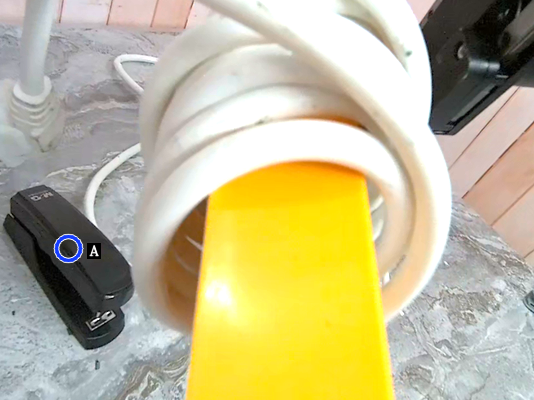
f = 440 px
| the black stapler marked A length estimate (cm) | 10 |
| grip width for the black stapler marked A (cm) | 5 |
